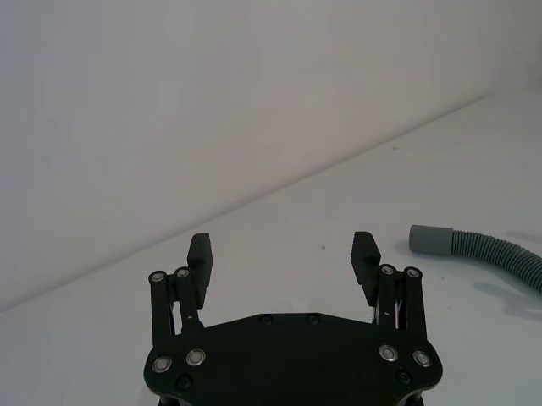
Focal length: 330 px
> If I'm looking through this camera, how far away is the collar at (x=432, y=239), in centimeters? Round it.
35 cm.
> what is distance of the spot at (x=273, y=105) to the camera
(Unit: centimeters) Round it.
47 cm.
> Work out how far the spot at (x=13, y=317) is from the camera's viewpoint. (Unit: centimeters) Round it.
40 cm.
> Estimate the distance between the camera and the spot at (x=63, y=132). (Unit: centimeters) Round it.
35 cm.
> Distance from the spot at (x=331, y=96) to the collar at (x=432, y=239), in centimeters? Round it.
27 cm.
